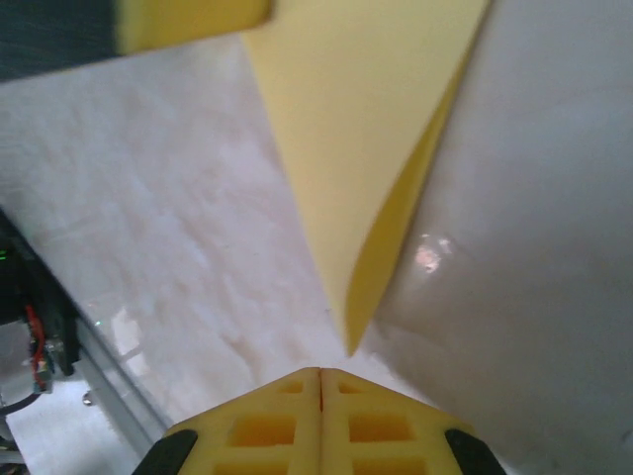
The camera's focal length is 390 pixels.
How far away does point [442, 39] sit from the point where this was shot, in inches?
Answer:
2.9 inches
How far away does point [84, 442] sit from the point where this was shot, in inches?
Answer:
13.5 inches
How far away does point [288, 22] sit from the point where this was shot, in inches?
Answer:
3.8 inches
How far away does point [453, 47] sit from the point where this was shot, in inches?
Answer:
2.9 inches
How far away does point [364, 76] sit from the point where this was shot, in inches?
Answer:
3.4 inches
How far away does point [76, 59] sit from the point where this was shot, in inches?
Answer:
3.1 inches
